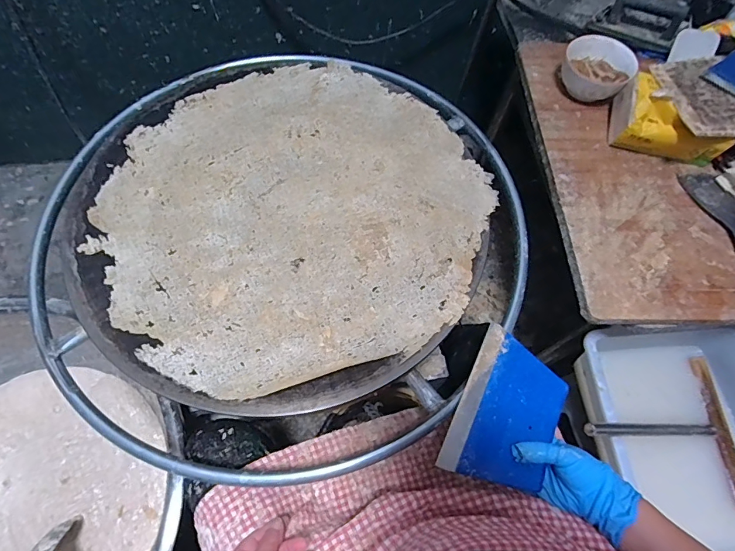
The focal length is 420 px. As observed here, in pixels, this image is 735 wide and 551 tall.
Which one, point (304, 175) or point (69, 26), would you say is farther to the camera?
point (69, 26)

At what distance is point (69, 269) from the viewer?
0.54 meters

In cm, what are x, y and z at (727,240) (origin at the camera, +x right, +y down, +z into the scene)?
(53.3, -5.2, 61.7)

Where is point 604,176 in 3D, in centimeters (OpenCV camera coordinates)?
(37.9, -15.8, 66.7)

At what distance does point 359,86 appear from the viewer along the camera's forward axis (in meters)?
0.70

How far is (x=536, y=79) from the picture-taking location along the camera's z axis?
764 mm

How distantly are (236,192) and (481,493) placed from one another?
1.655ft

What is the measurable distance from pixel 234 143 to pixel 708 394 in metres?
0.89

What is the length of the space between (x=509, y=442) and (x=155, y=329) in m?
0.44

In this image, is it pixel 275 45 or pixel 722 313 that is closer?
pixel 722 313

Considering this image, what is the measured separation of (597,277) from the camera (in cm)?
58.2

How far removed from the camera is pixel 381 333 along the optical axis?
51.5 cm

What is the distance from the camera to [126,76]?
106.4 cm

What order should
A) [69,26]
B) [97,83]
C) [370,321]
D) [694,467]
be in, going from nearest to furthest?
[370,321]
[694,467]
[69,26]
[97,83]

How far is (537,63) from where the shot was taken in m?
0.78

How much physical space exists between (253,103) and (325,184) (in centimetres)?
20.3

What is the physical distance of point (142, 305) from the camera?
515mm

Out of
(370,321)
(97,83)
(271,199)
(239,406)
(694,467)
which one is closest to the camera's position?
(239,406)

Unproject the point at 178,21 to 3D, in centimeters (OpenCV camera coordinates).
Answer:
(-43.8, -58.6, 96.3)

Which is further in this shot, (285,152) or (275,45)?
(275,45)

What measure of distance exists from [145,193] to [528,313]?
96.6cm

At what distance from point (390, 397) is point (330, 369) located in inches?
15.34

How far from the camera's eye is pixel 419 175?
0.62 metres
